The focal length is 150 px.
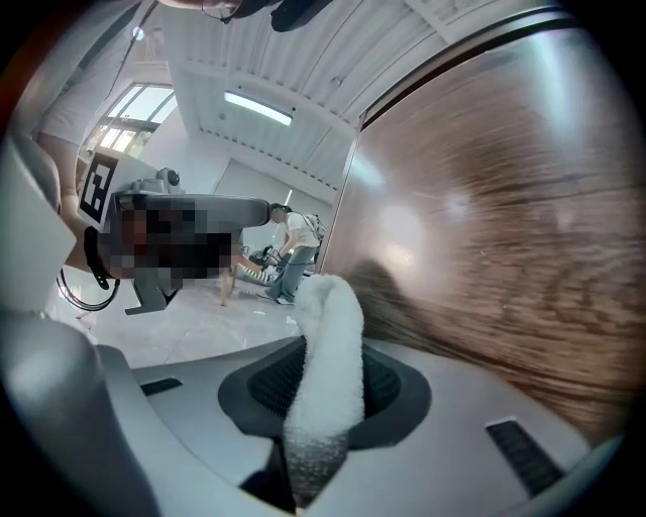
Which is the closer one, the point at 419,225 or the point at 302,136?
the point at 419,225

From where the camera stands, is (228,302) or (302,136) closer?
(228,302)

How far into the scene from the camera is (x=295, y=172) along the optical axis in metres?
3.814

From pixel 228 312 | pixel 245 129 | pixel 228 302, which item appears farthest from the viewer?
pixel 245 129

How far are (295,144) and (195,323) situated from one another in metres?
3.681

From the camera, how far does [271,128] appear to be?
2510 mm

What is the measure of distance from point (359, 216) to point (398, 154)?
0.252 feet

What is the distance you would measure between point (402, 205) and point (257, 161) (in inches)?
177.49

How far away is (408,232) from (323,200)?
15.105 feet

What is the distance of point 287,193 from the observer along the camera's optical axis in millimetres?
4060

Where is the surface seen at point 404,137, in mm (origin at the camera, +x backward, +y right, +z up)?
(-126, 83, 130)

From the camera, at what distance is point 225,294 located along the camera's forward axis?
45.09 inches

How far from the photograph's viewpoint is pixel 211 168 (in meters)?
2.974

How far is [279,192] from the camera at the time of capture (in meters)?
3.956

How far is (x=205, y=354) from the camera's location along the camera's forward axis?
0.470 meters

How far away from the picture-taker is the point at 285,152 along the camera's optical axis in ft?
10.582

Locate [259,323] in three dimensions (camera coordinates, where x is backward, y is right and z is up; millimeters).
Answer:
(-1037, -493, -480)
